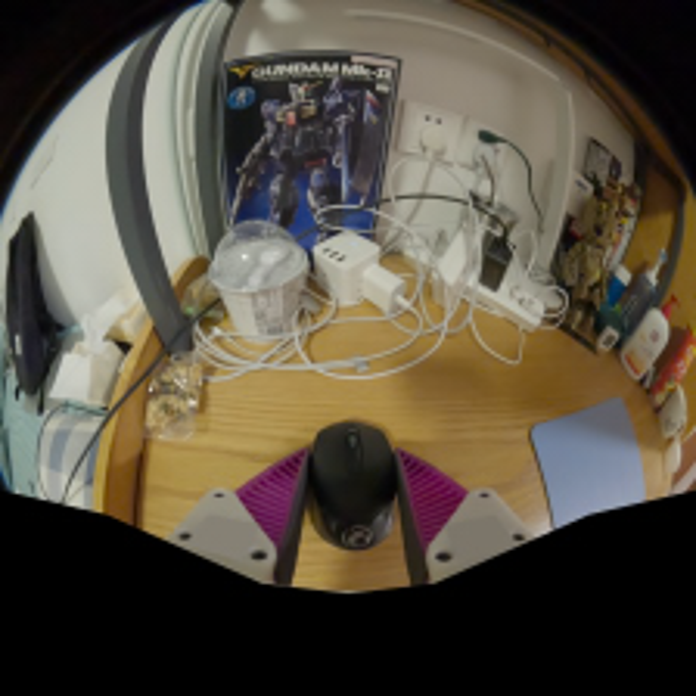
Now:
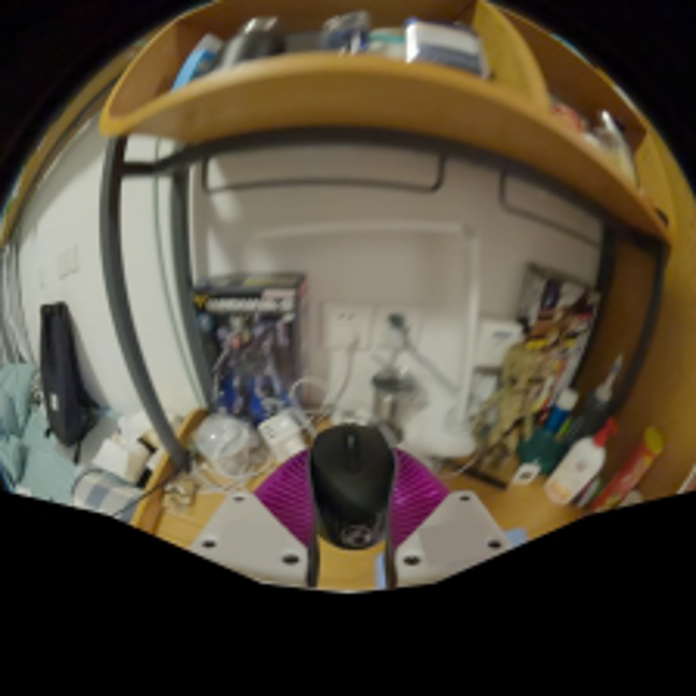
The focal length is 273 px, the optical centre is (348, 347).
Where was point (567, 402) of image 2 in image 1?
[624, 277]
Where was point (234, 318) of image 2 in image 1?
[295, 86]
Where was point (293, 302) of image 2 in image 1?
[391, 76]
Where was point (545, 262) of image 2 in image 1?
[604, 143]
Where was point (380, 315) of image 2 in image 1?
[471, 127]
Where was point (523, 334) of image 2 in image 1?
[594, 193]
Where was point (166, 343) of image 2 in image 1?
[154, 173]
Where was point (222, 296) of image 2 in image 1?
[280, 63]
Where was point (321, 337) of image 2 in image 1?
[397, 139]
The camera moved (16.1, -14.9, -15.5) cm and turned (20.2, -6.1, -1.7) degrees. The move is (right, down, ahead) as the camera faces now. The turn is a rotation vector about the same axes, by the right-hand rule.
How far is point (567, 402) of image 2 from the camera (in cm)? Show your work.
In image 1: (624, 277)
Lens distortion: too large to triangulate
Depth by eye ≈ 44.1 cm
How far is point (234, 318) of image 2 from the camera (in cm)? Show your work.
In image 1: (295, 86)
Lens distortion: too large to triangulate
Depth by eye ≈ 41.4 cm
